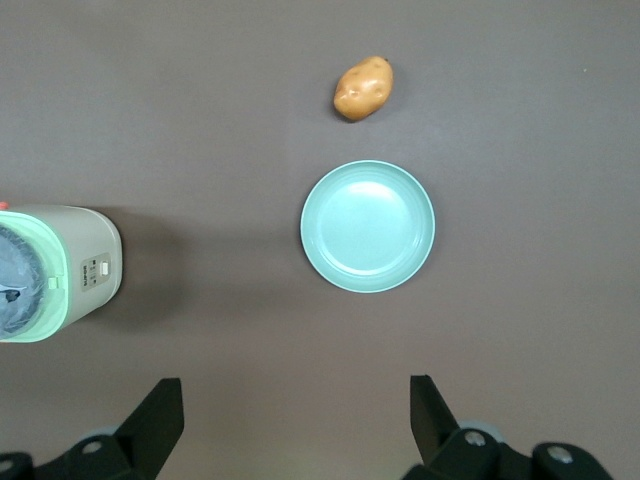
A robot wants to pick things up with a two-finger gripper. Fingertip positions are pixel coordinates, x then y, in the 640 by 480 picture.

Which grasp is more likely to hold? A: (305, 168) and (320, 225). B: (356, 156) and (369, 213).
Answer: B

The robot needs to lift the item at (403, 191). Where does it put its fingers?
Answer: [[299, 218], [357, 222]]

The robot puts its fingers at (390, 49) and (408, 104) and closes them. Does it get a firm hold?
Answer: No

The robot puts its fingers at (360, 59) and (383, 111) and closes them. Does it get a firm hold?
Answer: Yes

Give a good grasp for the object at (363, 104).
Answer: [[347, 64], [379, 117]]

